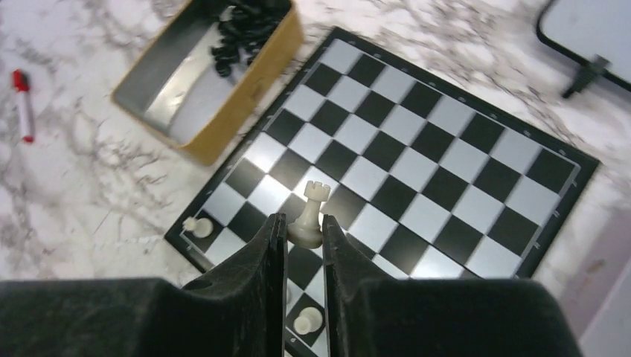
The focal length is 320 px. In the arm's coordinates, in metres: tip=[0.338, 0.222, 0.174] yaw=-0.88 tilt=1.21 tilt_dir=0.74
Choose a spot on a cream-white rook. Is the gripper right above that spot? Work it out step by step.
Cream-white rook: at (310, 212)
Going straight down, the gripper lands at: (306, 221)
Error right in the picture ≈ 0.004 m
Error up in the picture ≈ 0.002 m
Picture right, in the arm's axes = (cos(yaw), sin(yaw)) = (cos(-0.88), sin(-0.88)) = (0.637, -0.771)
Picture up, in the arm's axes = (-sin(yaw), cos(yaw)) = (0.771, 0.637)
Move = error right × picture right + error up × picture up = 0.004 × (0.637, -0.771) + 0.002 × (0.771, 0.637) = (0.004, -0.002) m
Target = tip + move = (0.338, 0.222) + (0.004, -0.002) = (0.342, 0.220) m
Length of the move = √(0.004² + (-0.002)²) = 0.004 m
Lined up (within 0.02 m)? 0.004 < 0.02, so yes
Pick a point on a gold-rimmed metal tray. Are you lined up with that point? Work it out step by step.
Gold-rimmed metal tray: at (238, 112)
Going straight down, the gripper lands at: (306, 221)
Error right in the picture ≈ -0.093 m
Error up in the picture ≈ 0.143 m
Picture right, in the arm's axes = (cos(yaw), sin(yaw)) = (cos(-0.88), sin(-0.88)) = (0.637, -0.771)
Picture up, in the arm's axes = (-sin(yaw), cos(yaw)) = (0.771, 0.637)
Move = error right × picture right + error up × picture up = -0.093 × (0.637, -0.771) + 0.143 × (0.771, 0.637) = (0.051, 0.163) m
Target = tip + move = (0.338, 0.222) + (0.051, 0.163) = (0.389, 0.385) m
Length of the move = √(0.051² + 0.163²) = 0.171 m
Lined up (within 0.02 m)? 0.171 ≥ 0.02, so no
